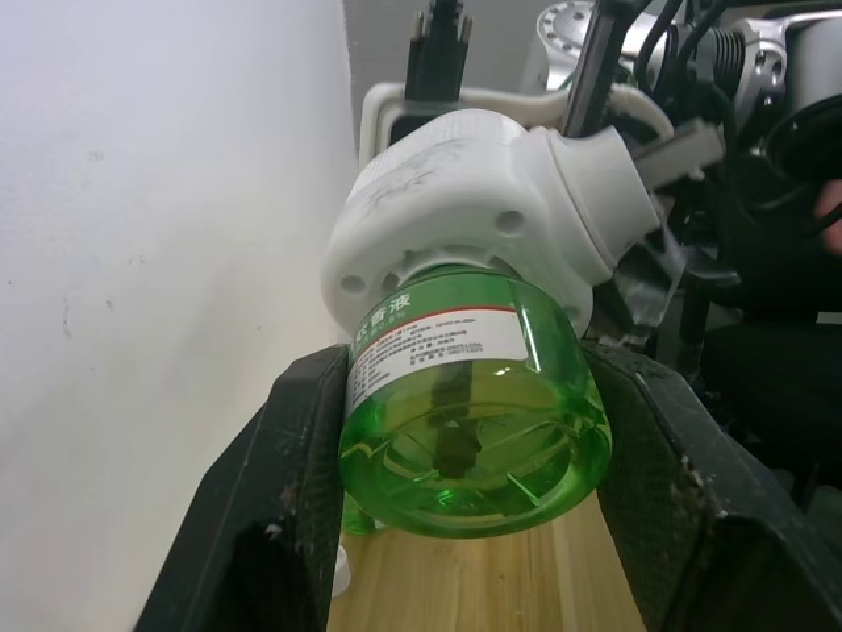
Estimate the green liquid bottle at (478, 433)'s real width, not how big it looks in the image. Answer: 4 centimeters
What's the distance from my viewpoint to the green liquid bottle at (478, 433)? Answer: 7 centimeters
